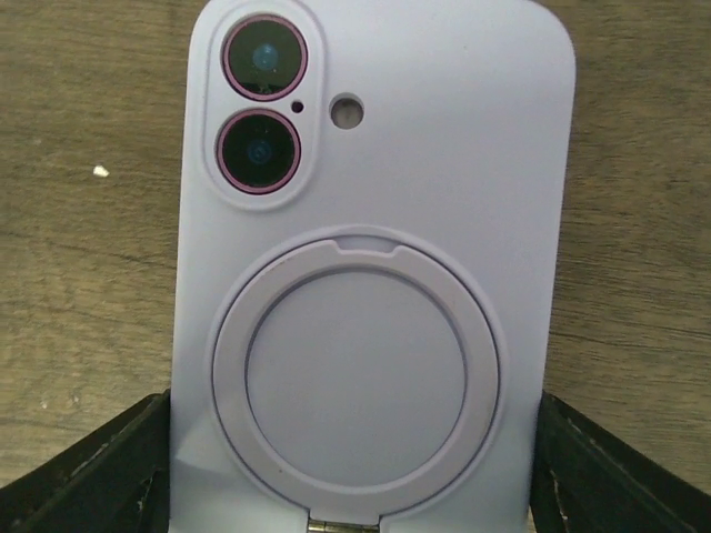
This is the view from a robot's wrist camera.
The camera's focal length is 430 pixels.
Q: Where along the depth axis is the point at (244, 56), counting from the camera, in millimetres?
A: approx. 83 mm
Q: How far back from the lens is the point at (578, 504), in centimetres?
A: approx. 8.0 cm
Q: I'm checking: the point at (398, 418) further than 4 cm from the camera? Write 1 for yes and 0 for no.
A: 1
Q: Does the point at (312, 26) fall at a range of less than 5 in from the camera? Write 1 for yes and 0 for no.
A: 1
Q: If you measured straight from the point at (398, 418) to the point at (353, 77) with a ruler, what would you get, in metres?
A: approx. 0.066 m
